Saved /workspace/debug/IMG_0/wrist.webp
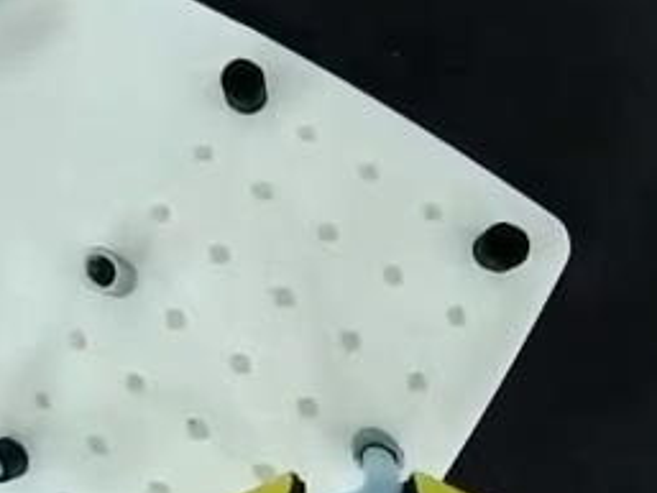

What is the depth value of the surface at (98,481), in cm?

12.3 cm

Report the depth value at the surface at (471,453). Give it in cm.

13.5 cm

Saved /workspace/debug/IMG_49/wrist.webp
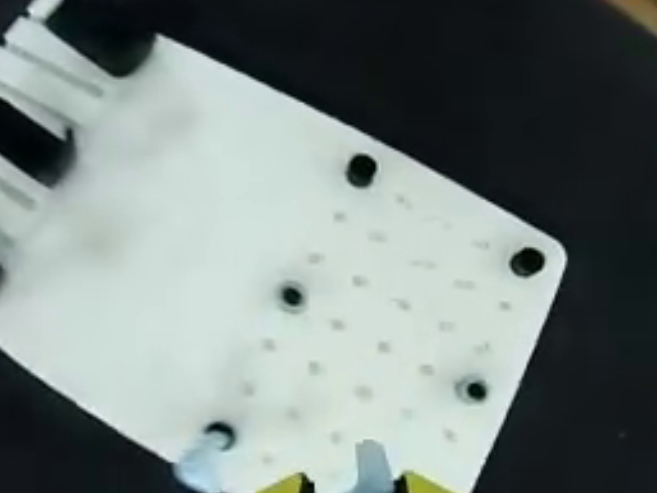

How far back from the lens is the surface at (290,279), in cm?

21.5 cm

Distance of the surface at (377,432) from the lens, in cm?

20.2 cm

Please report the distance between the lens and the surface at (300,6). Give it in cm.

26.0 cm

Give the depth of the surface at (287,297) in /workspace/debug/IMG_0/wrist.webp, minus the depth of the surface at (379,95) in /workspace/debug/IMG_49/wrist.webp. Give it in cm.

-11.3 cm

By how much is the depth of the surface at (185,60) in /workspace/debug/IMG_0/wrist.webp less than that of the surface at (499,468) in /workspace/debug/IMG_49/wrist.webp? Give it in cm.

5.8 cm

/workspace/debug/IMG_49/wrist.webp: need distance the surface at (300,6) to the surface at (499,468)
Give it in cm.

24.1 cm

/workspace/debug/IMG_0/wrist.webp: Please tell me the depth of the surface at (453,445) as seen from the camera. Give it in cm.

13.0 cm

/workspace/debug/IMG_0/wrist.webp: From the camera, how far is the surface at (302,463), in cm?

12.7 cm

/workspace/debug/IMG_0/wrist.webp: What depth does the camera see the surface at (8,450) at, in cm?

11.8 cm

